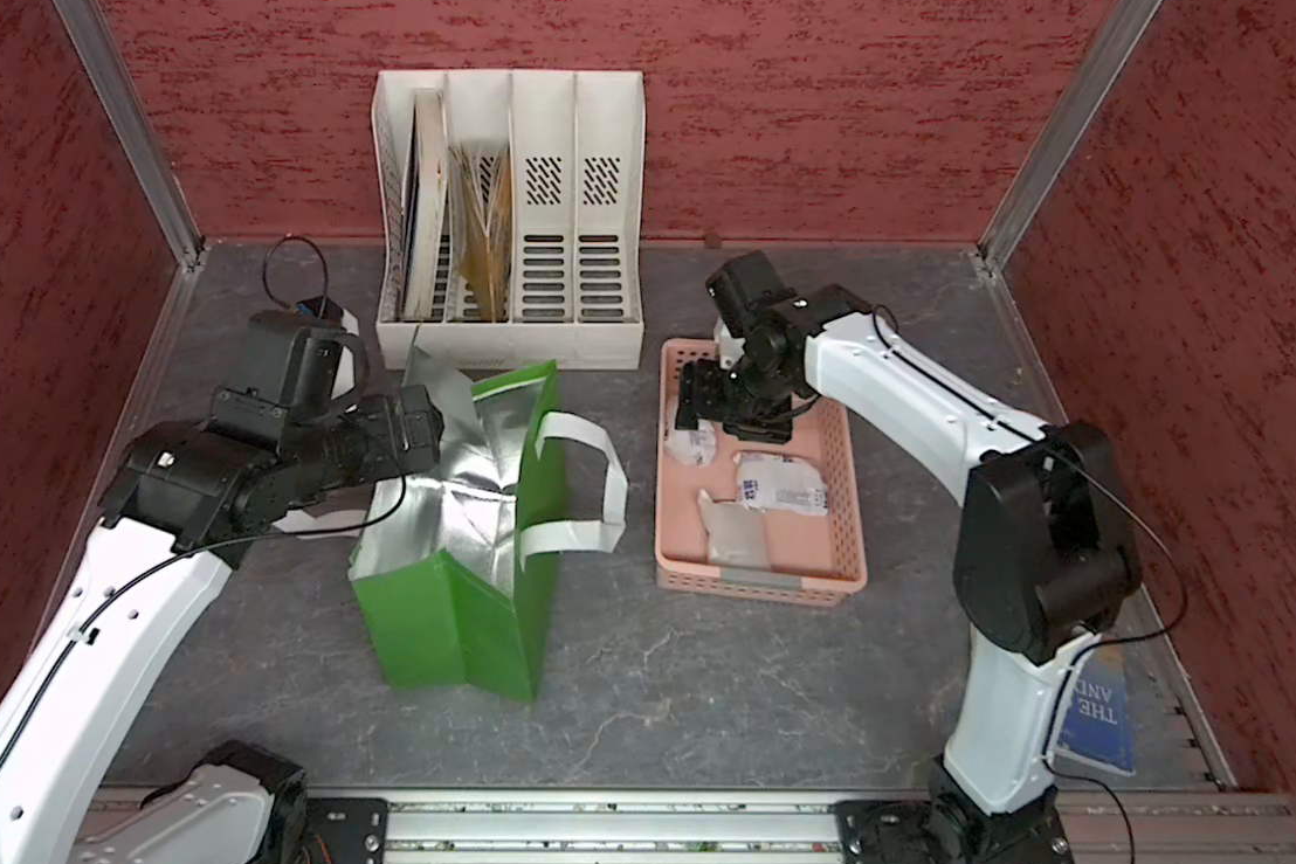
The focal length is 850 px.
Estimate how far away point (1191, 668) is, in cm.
90.5
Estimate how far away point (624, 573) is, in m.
0.921
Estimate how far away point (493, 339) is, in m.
1.048
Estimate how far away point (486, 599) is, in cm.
65.8
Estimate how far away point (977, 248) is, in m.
1.263
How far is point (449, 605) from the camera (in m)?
0.734
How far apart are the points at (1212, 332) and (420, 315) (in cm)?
89.3
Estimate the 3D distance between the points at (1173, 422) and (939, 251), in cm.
39.6
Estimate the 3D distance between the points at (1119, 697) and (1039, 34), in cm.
73.5
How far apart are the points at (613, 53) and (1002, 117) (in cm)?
51.9
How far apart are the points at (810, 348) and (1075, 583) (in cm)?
23.4
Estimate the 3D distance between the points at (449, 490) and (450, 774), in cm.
29.3
